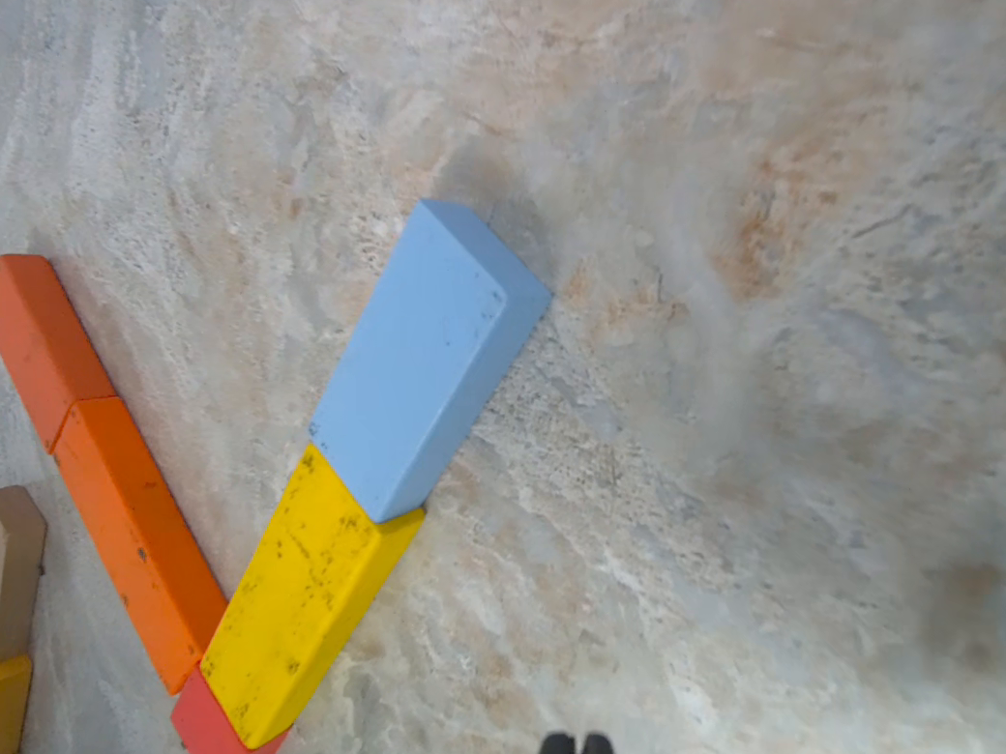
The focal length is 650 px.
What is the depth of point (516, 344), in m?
0.133
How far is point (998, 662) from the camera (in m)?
0.100
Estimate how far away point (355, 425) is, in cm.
14.5
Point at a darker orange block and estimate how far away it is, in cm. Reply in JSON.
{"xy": [44, 343], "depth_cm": 21.5}
